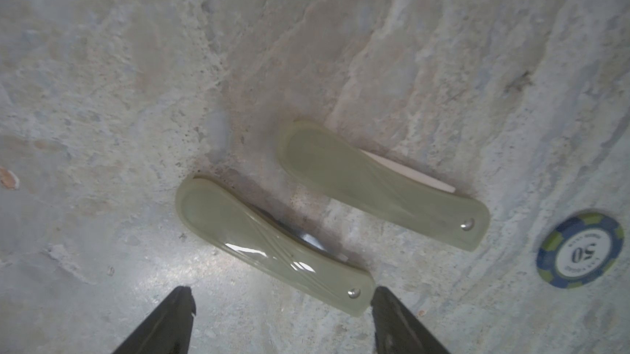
From the jaws, how far left or right is the blue poker chip at x=571, y=266 in inches? Format: JSON Positive means right.
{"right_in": 5.9}

Tell me the along-axis distance from the gripper's tips to the blue poker chip at x=571, y=266. (Unit: inches) Format: JSON
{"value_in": 1.1}

